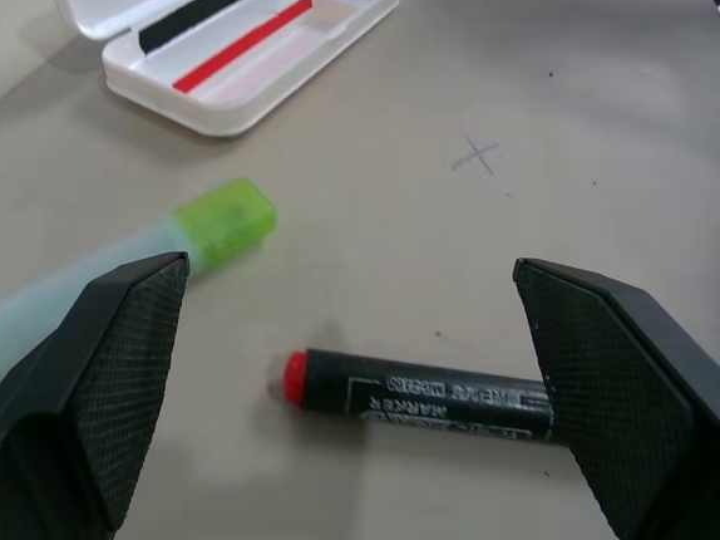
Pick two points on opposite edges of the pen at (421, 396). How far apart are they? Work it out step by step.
True span ≈ 1.9 cm
Endpoints: (417, 425), (426, 365)
Span in the image = √((426 - 417)² + (425 - 365)²) = 61 px
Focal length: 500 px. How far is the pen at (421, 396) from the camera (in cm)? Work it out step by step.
Depth = focal length · true span / span in the image = 500 · 1.9 / 61 = 15.6 cm
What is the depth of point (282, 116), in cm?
25.5
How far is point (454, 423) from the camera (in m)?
0.160
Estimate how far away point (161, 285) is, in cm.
8.8
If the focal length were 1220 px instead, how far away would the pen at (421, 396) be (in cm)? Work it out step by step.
Depth = focal length · true span / span in the image = 1220 · 1.9 / 61 = 38.0 cm
